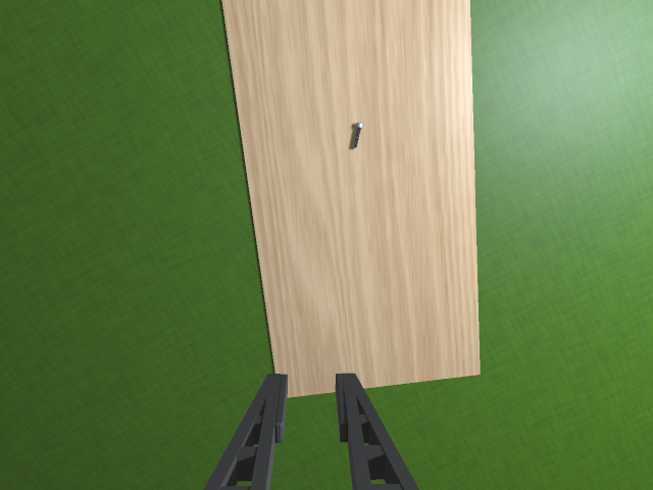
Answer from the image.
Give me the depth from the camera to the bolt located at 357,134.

38.5 cm

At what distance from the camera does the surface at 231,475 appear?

9.8 cm

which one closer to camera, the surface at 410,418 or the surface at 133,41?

The surface at 133,41

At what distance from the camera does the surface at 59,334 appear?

42.0 cm

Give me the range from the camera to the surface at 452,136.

39.4 cm

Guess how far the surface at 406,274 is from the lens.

42.1 cm

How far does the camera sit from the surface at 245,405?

44.6 cm

